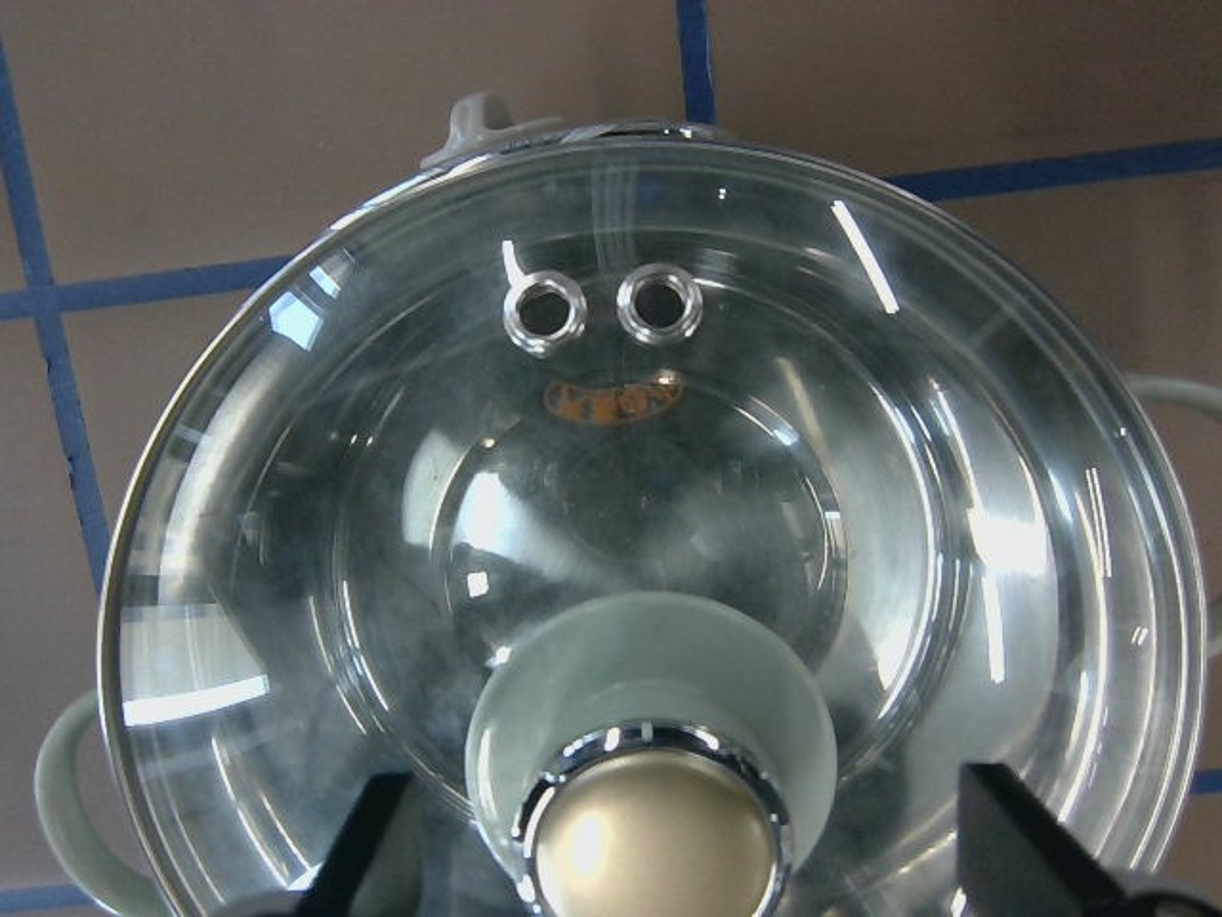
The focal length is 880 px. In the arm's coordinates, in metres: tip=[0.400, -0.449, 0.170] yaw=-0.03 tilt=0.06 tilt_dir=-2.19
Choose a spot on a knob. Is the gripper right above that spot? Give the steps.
Knob: pixel (652, 841)
Going straight down, the gripper lands at: (682, 784)
Offset right in the image ~ -0.006 m
Offset up in the image ~ 0.003 m
Image right, in the arm's axes = (cos(yaw), sin(yaw)) = (cos(-0.03), sin(-0.03)) = (1.000, -0.030)
Image up, in the arm's axes = (-sin(yaw), cos(yaw)) = (0.030, 1.000)
Move = offset right * image right + offset up * image up = -0.006 * (1.000, -0.030) + 0.003 * (0.030, 1.000) = (-0.006, 0.003) m
Goal = tip + move = (0.400, -0.449) + (-0.006, 0.003) = (0.394, -0.446) m
Length of the move = sqrt((-0.006)**2 + 0.003**2) = 0.007 m
Lined up (within 0.02 m)? 0.007 < 0.02, so yes
